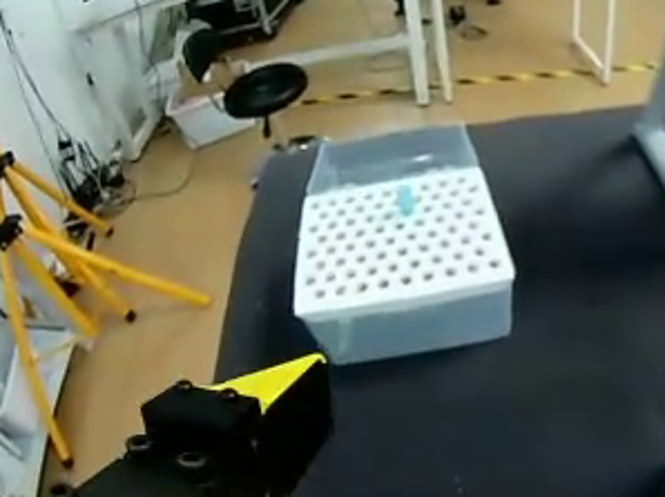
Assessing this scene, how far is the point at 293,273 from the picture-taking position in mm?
387

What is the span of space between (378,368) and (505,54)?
2202 millimetres

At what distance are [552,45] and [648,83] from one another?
0.579 meters

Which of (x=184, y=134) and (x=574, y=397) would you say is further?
(x=184, y=134)

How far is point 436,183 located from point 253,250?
7.18 inches

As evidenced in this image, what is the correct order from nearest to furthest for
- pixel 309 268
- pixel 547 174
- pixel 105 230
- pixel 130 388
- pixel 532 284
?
pixel 309 268 < pixel 532 284 < pixel 547 174 < pixel 130 388 < pixel 105 230

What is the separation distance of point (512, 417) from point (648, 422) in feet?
0.273

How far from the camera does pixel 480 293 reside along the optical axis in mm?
257

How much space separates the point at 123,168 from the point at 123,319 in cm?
99.7

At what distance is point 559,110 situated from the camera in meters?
1.673

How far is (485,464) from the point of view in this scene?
246mm

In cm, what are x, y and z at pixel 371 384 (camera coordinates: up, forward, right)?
(-8.9, 30.4, 2.2)

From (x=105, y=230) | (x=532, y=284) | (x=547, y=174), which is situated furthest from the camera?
(x=105, y=230)

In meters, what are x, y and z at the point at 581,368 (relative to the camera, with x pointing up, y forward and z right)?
(-0.081, 0.263, 0.150)

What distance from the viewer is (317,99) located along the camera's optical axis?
2.203 m

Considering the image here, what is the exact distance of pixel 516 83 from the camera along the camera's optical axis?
6.174ft

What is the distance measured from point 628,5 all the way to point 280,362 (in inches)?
120.21

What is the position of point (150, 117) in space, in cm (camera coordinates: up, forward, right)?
(65.4, 240.5, -103.9)

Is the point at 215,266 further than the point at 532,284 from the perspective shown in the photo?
Yes

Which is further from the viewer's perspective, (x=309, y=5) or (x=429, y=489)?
(x=309, y=5)

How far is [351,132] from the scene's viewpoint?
1.933 metres

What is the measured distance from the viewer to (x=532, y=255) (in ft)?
1.086

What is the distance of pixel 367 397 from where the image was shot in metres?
0.298
